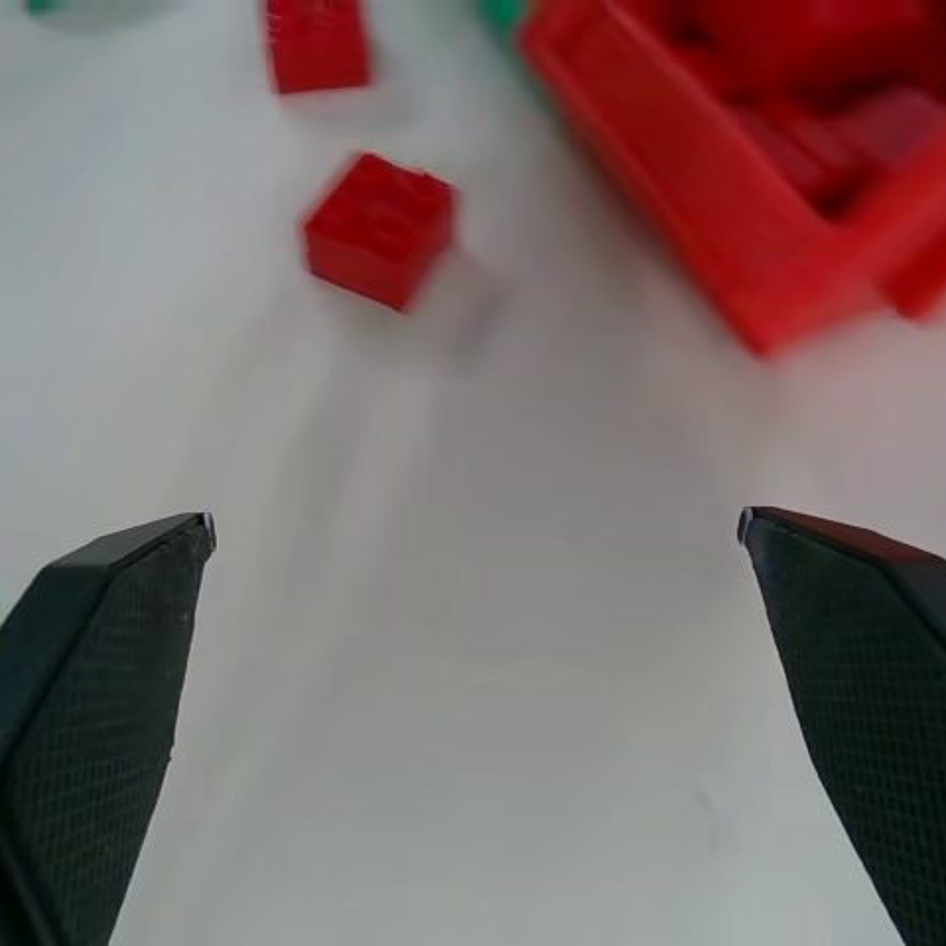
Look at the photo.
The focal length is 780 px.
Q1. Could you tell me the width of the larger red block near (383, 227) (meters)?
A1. 0.034 meters.

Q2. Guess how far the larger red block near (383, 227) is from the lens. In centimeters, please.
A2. 19.6 centimeters.

